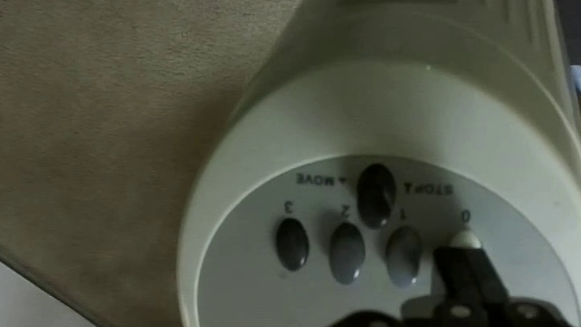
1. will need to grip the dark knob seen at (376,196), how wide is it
Around 1.1 cm
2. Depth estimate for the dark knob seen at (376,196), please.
Around 16.2 cm
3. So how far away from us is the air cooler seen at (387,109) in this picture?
Around 15.8 cm
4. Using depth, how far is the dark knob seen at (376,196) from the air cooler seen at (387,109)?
Around 2.4 cm
